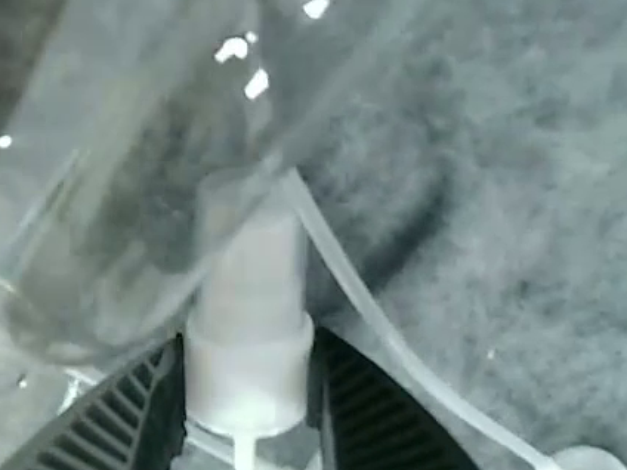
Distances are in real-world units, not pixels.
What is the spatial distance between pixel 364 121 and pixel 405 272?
0.101 ft

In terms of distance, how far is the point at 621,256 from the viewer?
0.431 ft

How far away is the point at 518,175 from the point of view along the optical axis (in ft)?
0.387

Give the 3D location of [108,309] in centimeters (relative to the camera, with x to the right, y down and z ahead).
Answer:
(-3.8, 1.4, 12.2)

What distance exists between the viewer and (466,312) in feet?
0.437

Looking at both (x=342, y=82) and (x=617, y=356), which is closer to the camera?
(x=342, y=82)

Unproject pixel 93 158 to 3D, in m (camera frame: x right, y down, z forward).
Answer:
(-0.036, -0.012, 0.107)

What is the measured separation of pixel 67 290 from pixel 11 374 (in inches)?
0.98

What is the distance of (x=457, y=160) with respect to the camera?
115 mm

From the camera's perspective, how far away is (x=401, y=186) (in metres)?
0.116

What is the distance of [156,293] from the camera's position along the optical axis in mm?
122

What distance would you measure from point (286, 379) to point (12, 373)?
0.057 meters

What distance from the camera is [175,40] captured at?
0.099 m

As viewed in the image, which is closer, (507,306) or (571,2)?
(571,2)

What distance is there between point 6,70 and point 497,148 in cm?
7.8

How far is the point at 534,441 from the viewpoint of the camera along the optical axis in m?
0.156

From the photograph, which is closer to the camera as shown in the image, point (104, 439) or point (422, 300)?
point (104, 439)

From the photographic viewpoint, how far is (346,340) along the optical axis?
13.2 cm

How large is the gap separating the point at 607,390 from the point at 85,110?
0.123 meters

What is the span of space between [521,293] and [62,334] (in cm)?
8.9

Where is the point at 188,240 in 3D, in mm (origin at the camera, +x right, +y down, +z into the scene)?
(-22, 1, 116)
